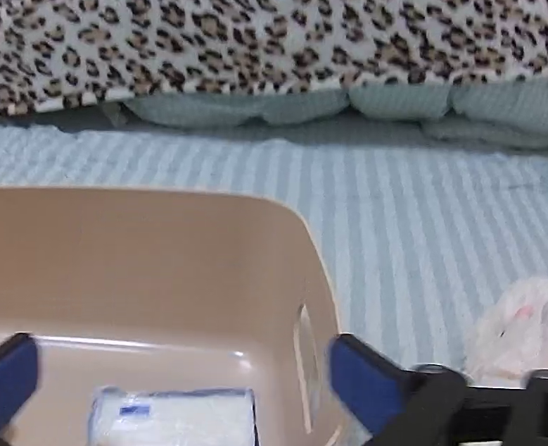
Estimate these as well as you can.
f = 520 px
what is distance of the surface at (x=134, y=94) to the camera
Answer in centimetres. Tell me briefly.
In camera coordinates, the surface at (x=134, y=94) has a depth of 64 cm.
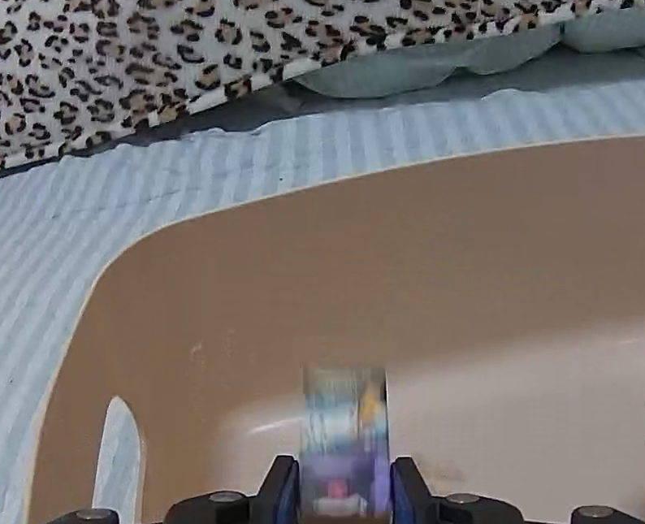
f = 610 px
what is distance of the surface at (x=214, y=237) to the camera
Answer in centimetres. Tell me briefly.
In camera coordinates, the surface at (x=214, y=237) has a depth of 25 cm.
